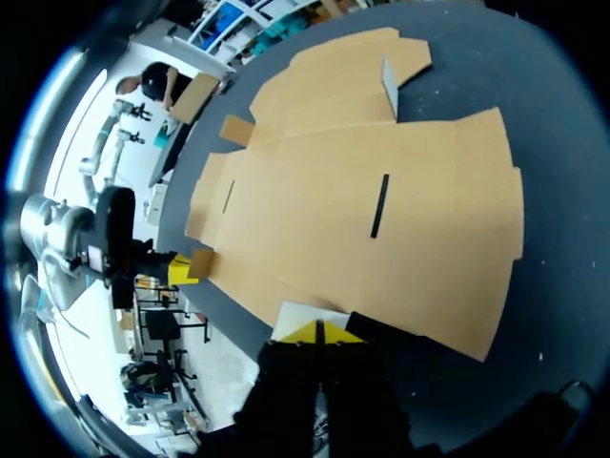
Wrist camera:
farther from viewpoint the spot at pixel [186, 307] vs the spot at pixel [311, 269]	spot at pixel [186, 307]
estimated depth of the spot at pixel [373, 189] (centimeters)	12.5
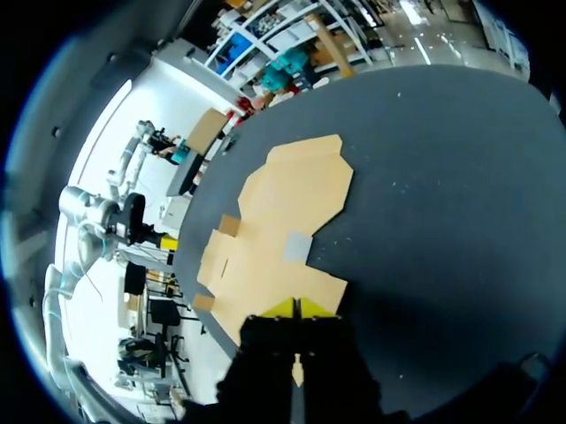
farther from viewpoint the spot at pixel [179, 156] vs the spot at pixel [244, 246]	spot at pixel [179, 156]
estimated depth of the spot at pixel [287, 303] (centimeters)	9.5
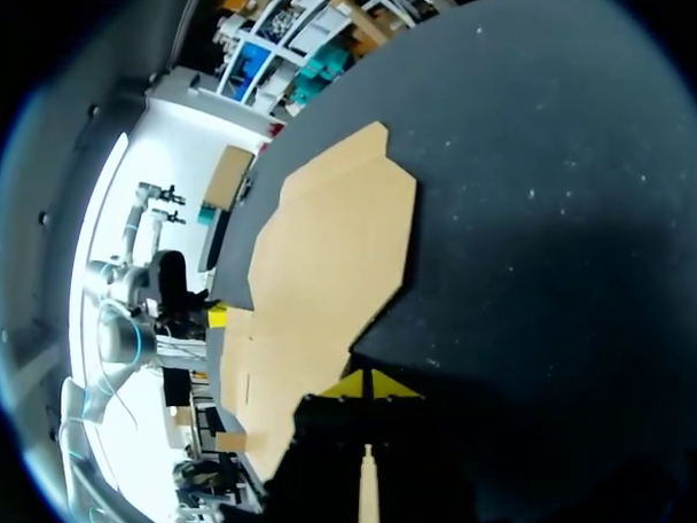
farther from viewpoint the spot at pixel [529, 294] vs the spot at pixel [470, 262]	spot at pixel [470, 262]
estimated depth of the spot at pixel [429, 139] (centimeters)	13.5
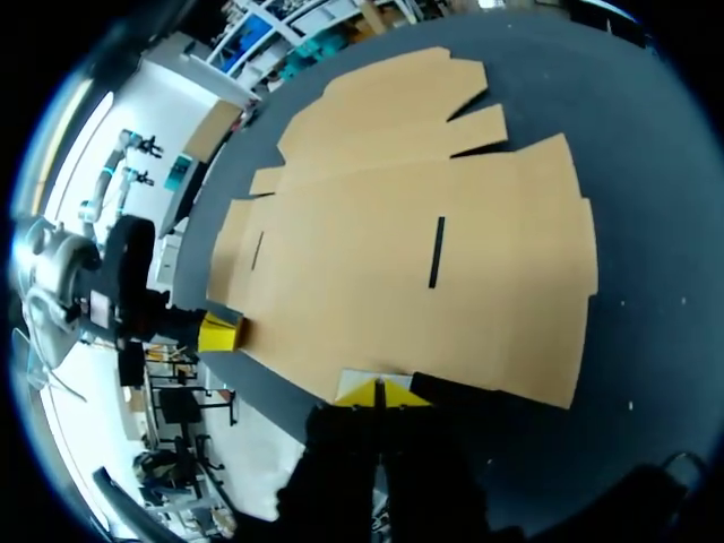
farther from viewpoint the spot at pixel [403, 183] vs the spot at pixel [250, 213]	spot at pixel [250, 213]
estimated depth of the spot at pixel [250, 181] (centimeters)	29.6
